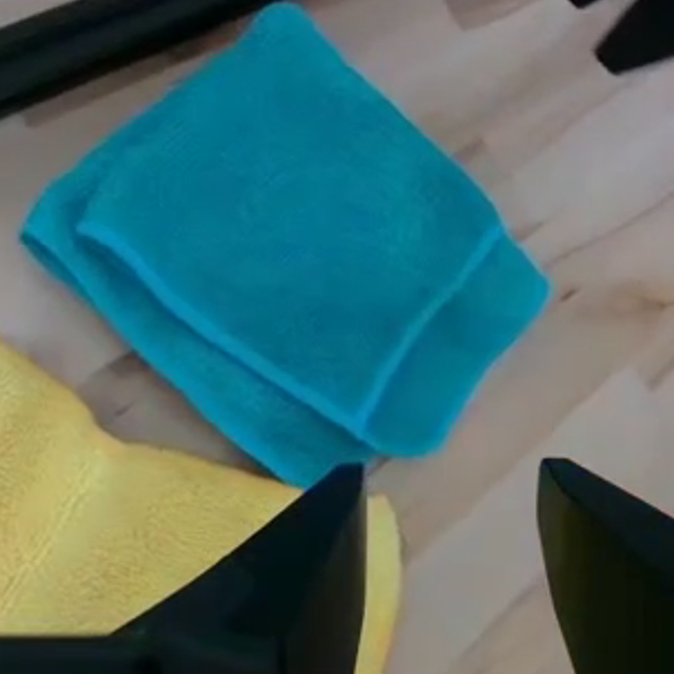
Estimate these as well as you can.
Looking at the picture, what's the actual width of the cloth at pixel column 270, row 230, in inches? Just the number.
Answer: 6.5
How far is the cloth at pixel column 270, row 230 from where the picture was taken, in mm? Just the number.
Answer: 273
